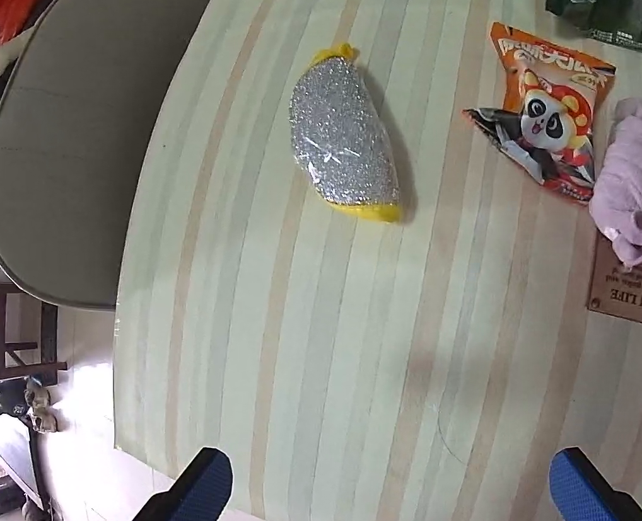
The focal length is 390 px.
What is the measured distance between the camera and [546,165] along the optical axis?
16.5 centimetres

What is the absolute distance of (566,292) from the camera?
0.175m

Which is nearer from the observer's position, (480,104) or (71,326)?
(480,104)

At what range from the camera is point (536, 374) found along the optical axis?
17.5 cm

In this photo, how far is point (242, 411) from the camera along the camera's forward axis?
0.242m

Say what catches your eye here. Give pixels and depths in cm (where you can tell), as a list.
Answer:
- orange panda snack bag (550, 110): 16.2 cm
- green packet (620, 13)
- striped table (323, 300): 22.8 cm
- grey chair (77, 129)

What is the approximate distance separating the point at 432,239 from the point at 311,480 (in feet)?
0.547

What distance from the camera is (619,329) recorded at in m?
0.160

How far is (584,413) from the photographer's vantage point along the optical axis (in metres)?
0.161

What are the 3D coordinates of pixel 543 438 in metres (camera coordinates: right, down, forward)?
(0.120, 0.094, 0.168)

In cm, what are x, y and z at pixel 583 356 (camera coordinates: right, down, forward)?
(13.8, 4.6, 16.6)

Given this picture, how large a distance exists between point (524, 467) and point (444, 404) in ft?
0.199

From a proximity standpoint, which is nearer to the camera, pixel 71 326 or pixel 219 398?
pixel 219 398

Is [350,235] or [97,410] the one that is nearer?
[350,235]

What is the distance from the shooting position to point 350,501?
0.206 meters

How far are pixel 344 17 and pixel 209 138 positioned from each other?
5.35 inches

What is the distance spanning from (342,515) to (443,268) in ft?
0.548

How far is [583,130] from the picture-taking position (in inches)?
6.16
